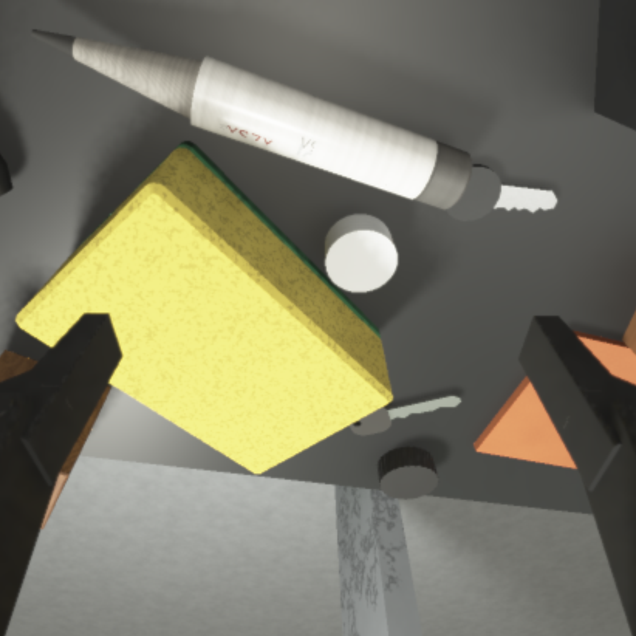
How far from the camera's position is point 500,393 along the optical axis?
0.676 feet

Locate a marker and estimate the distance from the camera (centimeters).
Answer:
[282, 119], 11.4 centimeters

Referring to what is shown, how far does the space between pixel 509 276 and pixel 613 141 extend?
2.10 inches

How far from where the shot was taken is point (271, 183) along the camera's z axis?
14.3cm

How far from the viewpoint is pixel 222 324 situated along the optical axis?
0.424 ft

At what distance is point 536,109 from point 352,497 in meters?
1.47

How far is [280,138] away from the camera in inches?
4.61

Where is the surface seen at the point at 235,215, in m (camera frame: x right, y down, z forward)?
(-0.024, -0.030, 0.129)

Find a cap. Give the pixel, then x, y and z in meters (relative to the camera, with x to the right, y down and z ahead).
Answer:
(359, 253), at (0.014, -0.022, 0.145)

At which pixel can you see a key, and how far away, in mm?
[497, 195], 144 mm

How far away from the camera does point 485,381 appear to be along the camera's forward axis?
0.659 ft

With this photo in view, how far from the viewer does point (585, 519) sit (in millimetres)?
2135

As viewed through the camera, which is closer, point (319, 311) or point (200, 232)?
point (200, 232)

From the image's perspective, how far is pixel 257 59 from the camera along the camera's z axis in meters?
0.12

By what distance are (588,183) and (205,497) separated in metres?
2.08

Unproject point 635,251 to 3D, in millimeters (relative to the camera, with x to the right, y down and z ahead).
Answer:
(115, -24, 161)

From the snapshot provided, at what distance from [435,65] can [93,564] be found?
2818mm

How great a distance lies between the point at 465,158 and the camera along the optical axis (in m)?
0.13

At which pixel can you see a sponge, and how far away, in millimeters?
(218, 318), 128 millimeters
